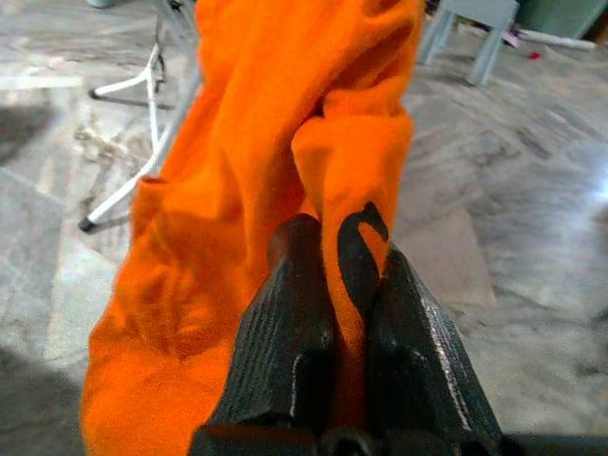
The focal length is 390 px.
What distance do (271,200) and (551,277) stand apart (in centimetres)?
115.3

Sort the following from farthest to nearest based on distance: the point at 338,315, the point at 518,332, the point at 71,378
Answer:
1. the point at 518,332
2. the point at 71,378
3. the point at 338,315

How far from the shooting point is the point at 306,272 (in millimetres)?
64

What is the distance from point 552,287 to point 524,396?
1.077 feet

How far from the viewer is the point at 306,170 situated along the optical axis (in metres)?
0.080

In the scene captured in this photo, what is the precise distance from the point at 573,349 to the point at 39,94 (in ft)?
5.317

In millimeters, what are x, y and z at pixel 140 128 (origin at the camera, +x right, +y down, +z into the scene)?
(-484, -283, 1152)

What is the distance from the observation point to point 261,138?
0.322ft

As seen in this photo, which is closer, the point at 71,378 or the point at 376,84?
the point at 376,84

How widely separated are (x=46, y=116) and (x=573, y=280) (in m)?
1.550

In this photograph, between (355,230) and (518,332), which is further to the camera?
(518,332)

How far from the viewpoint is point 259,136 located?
99 millimetres

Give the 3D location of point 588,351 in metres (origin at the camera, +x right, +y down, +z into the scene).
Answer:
(0.672, 0.300, 0.908)

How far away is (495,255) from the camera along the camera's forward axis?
1042 mm

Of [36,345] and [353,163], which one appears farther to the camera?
[36,345]

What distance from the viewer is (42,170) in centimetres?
100.4

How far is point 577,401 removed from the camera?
2.726 feet

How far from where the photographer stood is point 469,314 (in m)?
0.914

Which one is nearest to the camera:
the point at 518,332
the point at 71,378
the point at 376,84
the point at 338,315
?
the point at 338,315

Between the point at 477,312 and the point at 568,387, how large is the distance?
234 millimetres

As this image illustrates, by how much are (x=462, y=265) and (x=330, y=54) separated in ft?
3.320

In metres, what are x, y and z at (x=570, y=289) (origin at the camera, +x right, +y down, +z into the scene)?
(0.703, 0.172, 1.011)

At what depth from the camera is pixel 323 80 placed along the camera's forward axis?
0.087m
